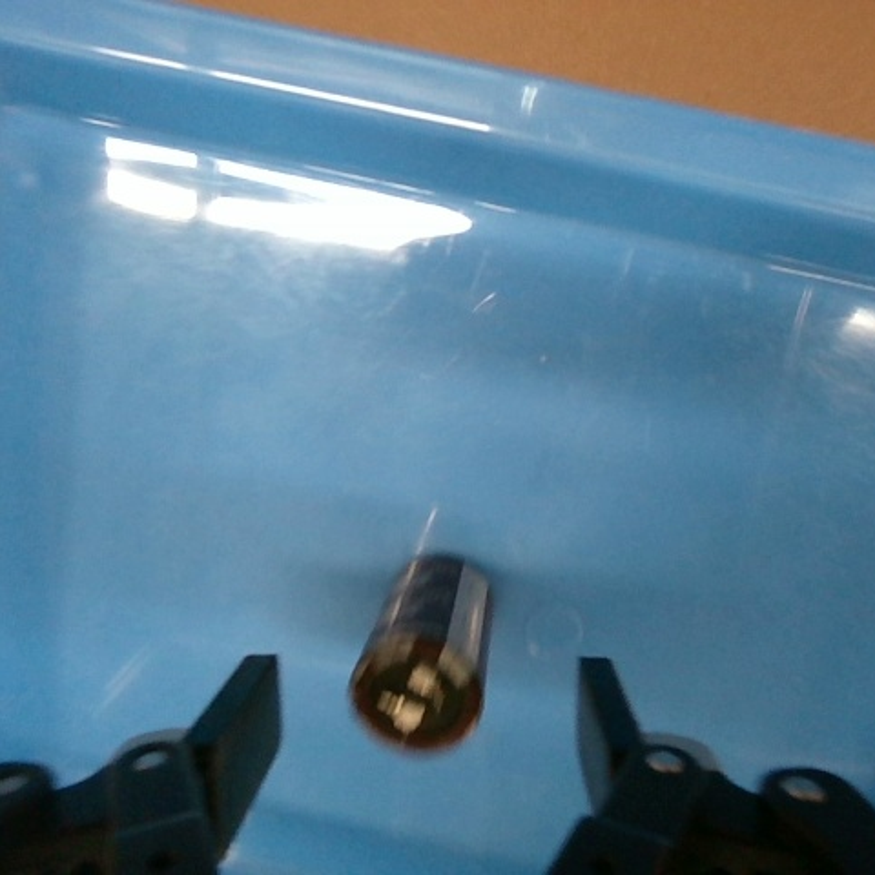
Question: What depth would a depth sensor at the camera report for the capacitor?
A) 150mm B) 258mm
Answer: A) 150mm

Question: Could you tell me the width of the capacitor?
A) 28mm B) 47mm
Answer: A) 28mm

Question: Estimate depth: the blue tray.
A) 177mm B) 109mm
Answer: A) 177mm

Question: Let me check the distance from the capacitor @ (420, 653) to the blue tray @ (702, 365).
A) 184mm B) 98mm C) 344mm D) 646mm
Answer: B) 98mm

